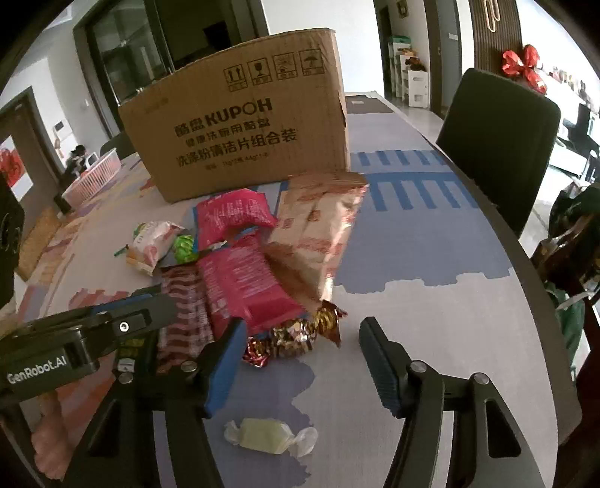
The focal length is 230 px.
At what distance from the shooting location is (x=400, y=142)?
0.27 meters

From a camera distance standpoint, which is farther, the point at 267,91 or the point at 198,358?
the point at 267,91

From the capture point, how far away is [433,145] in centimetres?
24.9

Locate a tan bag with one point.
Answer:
(319, 233)

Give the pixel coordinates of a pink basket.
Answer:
(93, 180)

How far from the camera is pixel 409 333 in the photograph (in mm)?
117

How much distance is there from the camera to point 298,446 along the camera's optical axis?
8.5 cm

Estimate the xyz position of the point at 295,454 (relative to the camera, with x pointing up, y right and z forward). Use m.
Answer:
(-0.096, -0.004, 0.084)

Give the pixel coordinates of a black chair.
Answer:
(499,131)

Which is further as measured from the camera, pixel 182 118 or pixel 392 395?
pixel 182 118

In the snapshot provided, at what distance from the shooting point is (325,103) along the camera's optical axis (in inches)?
6.42

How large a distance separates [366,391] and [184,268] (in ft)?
0.49

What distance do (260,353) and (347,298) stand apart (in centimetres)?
6.1

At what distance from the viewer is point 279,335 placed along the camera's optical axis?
0.382ft

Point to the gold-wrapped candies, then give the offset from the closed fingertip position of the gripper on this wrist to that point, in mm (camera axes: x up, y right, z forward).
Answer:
(296,334), offset (-3, -5, -13)

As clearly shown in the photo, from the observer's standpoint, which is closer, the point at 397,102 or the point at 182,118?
the point at 182,118

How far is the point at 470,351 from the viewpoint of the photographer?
0.10m

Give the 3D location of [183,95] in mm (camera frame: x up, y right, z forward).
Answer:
(149, -109, 151)

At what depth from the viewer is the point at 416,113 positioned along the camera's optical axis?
2411 mm

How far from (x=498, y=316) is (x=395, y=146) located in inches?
9.26

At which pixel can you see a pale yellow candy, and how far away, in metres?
[266,439], 0.085 metres

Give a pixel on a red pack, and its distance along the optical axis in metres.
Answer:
(243, 285), 0.133 metres

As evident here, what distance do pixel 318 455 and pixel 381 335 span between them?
70mm
